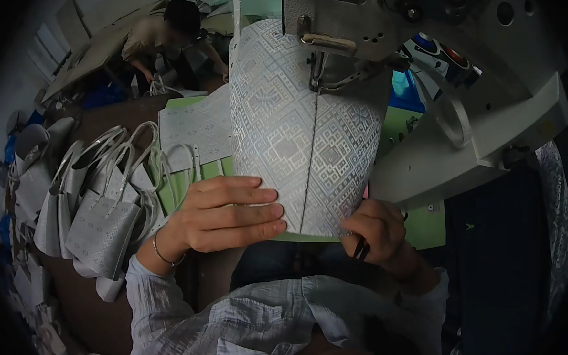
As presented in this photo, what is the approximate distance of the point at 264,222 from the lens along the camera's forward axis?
18.2 centimetres

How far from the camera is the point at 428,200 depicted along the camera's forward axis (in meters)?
0.630

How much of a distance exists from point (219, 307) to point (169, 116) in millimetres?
711

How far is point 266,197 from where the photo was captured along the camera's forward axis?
0.188 metres

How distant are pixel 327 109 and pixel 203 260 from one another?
1.464 metres

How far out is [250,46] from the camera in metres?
0.219

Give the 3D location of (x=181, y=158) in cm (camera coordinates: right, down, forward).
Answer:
(-37.6, -6.9, 65.6)

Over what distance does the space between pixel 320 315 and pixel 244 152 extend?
0.815ft

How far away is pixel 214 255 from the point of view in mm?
1368

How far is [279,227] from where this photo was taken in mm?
187

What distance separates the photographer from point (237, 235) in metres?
0.173

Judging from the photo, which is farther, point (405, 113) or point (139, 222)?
point (405, 113)

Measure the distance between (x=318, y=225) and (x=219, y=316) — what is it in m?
0.195

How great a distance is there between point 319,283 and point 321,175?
0.269 metres

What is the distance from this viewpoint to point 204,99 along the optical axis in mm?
726

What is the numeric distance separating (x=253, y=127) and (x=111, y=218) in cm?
64.5

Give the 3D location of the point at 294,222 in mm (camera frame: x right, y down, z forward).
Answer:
(10, 45, 193)

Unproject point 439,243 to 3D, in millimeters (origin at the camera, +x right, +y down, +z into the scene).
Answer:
(619, 266, 585)

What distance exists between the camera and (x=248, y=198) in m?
0.182
